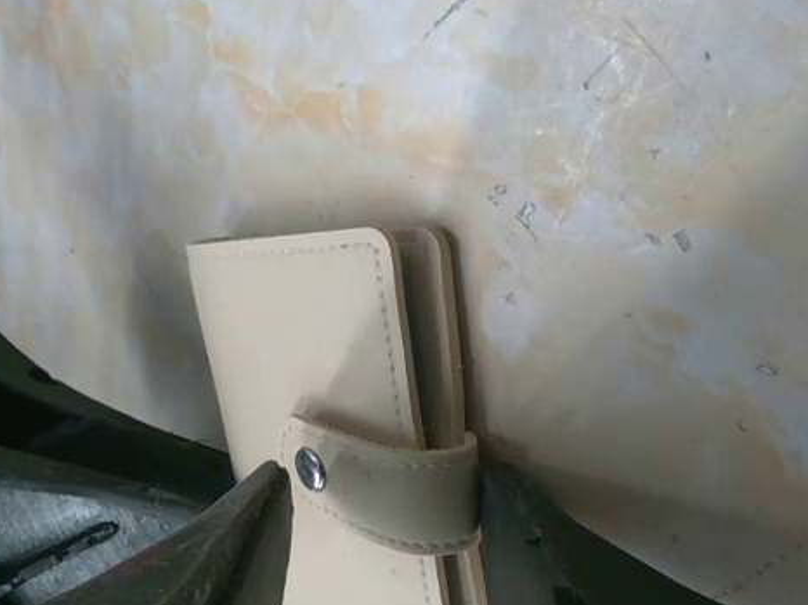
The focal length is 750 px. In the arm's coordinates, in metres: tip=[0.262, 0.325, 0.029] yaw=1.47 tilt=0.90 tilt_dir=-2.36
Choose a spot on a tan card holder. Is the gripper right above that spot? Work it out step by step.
Tan card holder: pixel (325, 307)
Where the gripper would land: (389, 475)
Gap right in the image ≈ -0.021 m
Gap up in the image ≈ 0.029 m
Image right, in the arm's axes = (cos(yaw), sin(yaw)) = (cos(1.47), sin(1.47)) = (0.101, 0.995)
Image up, in the arm's axes = (-sin(yaw), cos(yaw)) = (-0.995, 0.101)
Move = gap right × image right + gap up × image up = -0.021 × (0.101, 0.995) + 0.029 × (-0.995, 0.101) = (-0.031, -0.018) m
Goal = tip + move = (0.262, 0.325) + (-0.031, -0.018) = (0.231, 0.307) m
Length of the move = √((-0.031)² + (-0.018)²) = 0.036 m
Lined up (within 0.02 m)? 0.036 ≥ 0.02, so no
